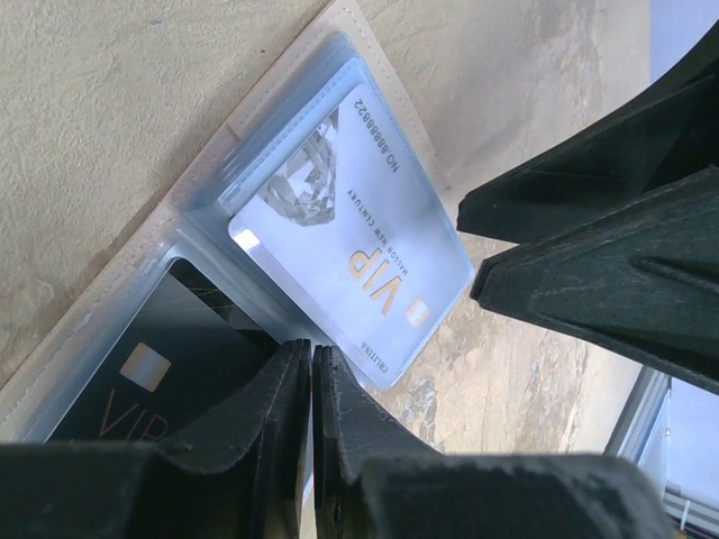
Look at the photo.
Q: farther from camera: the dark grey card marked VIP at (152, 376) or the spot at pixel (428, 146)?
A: spot at pixel (428, 146)
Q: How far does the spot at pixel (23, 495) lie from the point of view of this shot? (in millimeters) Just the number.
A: 29
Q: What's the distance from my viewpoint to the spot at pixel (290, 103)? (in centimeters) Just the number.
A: 12.9
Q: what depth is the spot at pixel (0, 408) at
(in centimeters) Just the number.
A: 9.6
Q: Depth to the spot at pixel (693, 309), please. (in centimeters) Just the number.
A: 12.1
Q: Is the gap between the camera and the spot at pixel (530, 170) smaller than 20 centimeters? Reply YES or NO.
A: YES
